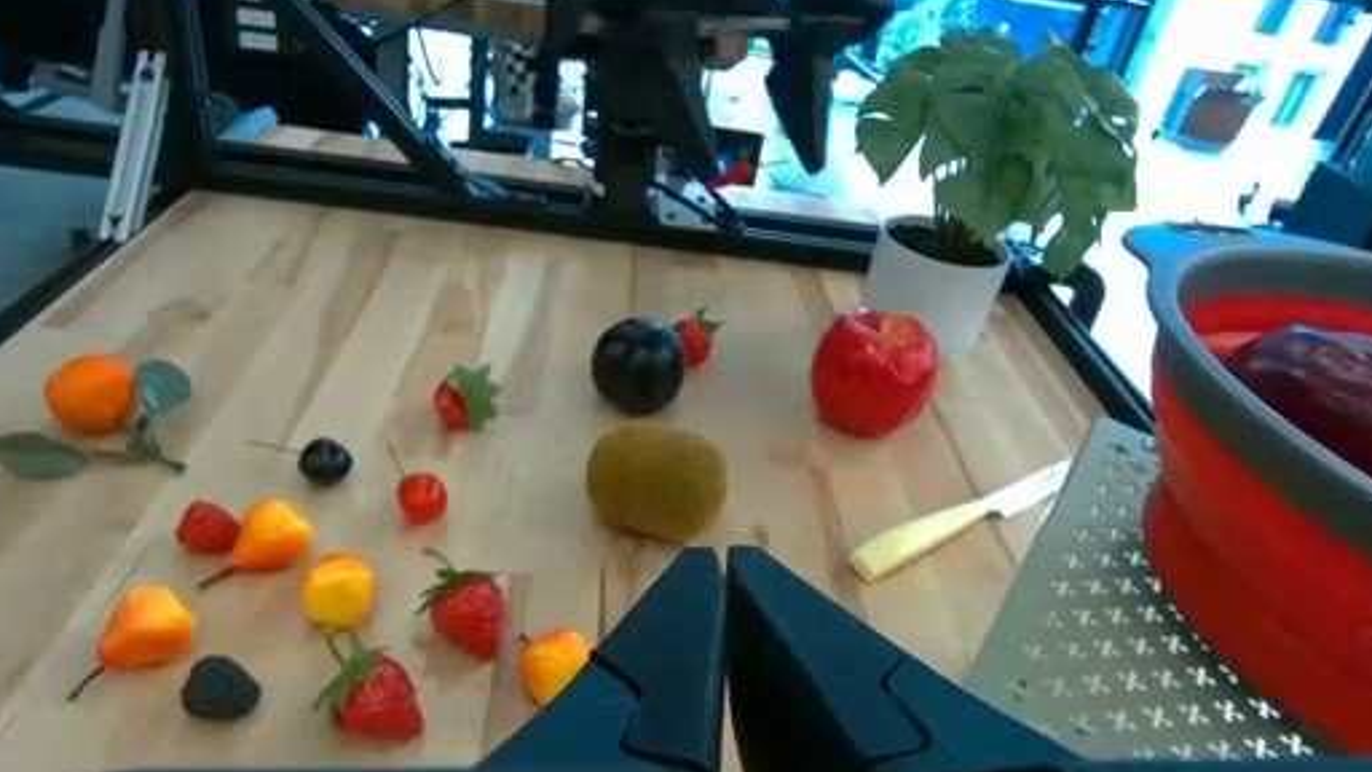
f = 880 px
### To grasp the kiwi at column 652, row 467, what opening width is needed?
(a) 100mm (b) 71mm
b

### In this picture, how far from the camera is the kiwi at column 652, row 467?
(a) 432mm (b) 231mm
a

